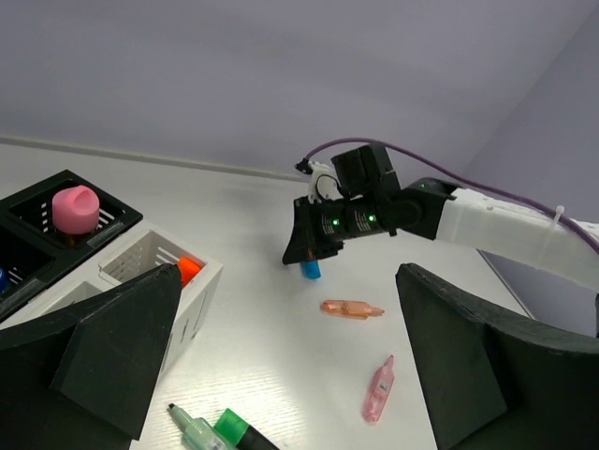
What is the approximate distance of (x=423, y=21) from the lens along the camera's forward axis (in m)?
0.686

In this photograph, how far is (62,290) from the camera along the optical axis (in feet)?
1.035

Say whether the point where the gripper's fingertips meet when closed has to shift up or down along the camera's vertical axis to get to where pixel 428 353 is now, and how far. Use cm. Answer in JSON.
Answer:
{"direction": "down", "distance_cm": 2.3}

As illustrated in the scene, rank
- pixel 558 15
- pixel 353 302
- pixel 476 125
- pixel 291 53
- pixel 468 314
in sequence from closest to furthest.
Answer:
pixel 468 314 → pixel 353 302 → pixel 291 53 → pixel 558 15 → pixel 476 125

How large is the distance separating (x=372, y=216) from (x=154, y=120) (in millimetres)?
456

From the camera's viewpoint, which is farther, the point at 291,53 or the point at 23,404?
the point at 291,53

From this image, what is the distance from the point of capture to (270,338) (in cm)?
51.2

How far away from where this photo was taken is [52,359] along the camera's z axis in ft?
0.247

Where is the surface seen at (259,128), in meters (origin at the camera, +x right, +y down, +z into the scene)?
(-0.087, -0.208, 0.751)

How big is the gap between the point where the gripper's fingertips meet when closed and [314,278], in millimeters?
482

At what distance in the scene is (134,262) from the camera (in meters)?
0.398

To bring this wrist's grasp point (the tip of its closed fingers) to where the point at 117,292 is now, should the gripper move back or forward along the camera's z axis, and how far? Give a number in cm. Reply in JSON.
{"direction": "back", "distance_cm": 4.0}

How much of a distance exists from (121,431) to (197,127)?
675 mm

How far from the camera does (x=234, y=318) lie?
51.3 cm

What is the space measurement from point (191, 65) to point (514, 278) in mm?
855

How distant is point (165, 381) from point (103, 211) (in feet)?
0.674

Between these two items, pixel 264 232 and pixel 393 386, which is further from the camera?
pixel 264 232

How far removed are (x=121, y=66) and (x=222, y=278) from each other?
1.265ft

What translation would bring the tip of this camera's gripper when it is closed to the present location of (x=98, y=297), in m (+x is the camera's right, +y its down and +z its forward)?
(-0.053, 0.003, -0.045)

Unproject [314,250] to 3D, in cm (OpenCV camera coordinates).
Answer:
(1.9, 3.0, 54.1)

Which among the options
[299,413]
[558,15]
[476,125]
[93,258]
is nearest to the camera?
[93,258]

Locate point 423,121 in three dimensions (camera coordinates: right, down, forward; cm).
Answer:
(28.6, -25.7, 86.0)

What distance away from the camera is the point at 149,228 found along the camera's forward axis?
40.1cm

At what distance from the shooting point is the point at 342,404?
1.583 ft

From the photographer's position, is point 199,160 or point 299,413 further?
point 199,160

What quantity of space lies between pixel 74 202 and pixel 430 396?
1.203ft

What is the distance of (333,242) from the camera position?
1.794 ft
